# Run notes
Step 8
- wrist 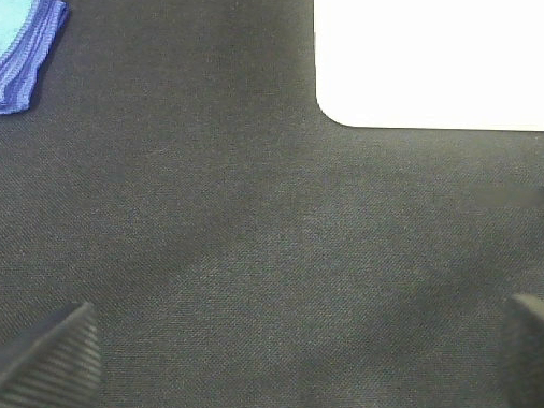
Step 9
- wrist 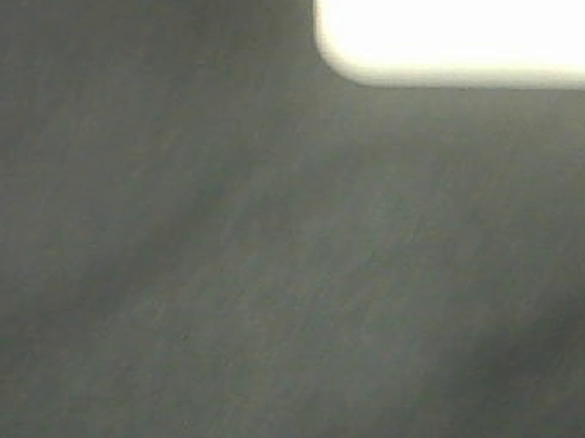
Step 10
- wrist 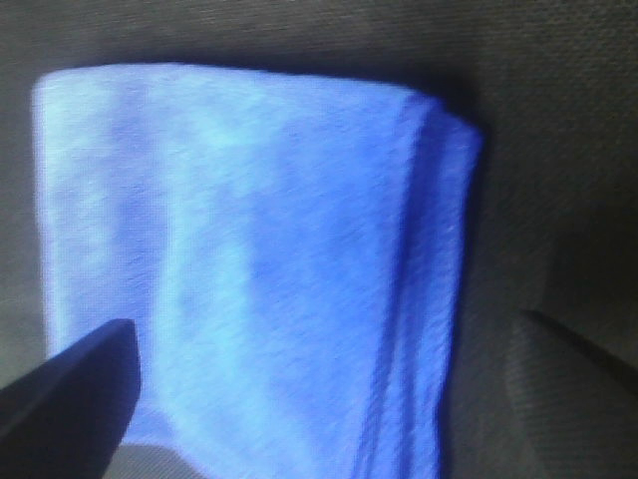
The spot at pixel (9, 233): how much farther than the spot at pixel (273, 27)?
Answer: 9.6 cm
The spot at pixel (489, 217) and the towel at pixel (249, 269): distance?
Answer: 7.7 cm
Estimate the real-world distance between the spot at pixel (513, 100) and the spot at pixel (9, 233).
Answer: 23.5 cm
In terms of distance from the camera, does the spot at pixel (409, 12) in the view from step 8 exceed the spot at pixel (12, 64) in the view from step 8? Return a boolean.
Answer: false
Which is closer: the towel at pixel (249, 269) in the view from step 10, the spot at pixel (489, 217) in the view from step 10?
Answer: the spot at pixel (489, 217) in the view from step 10
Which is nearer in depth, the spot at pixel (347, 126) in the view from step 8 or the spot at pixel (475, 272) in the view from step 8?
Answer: the spot at pixel (475, 272) in the view from step 8
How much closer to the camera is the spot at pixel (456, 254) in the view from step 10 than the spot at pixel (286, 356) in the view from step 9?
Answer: 21.9 cm
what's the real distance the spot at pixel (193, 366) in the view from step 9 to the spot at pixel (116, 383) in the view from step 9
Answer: 3.2 cm
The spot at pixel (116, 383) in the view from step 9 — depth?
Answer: 34.9 cm
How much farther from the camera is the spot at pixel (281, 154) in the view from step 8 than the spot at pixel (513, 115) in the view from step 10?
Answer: 29.2 cm
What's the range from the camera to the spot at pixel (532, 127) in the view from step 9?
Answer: 40.2 cm
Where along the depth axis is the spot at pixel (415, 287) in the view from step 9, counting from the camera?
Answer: 36.8 cm
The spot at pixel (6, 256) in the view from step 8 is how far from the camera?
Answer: 37.3 cm
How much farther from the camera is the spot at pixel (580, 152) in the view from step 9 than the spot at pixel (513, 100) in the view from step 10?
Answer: 27.7 cm
